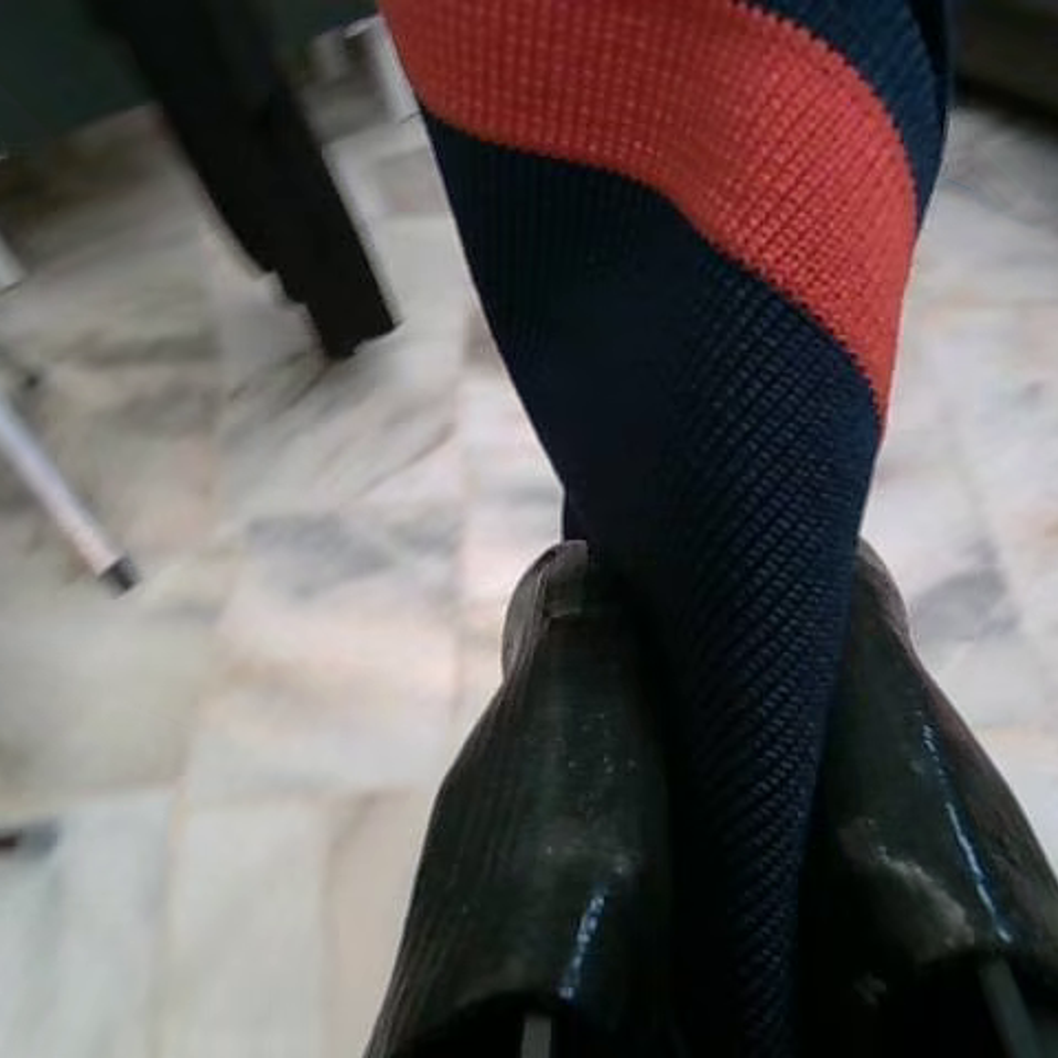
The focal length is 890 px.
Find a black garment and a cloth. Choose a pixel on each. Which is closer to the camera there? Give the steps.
Black garment: pixel (203, 54), depth ≈ 83.5 cm
Cloth: pixel (688, 181), depth ≈ 5.8 cm
Compare the depths: 5.8 < 83.5
Closer: cloth
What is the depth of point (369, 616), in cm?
94.4
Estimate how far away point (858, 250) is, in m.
0.059
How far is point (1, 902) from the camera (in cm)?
80.6
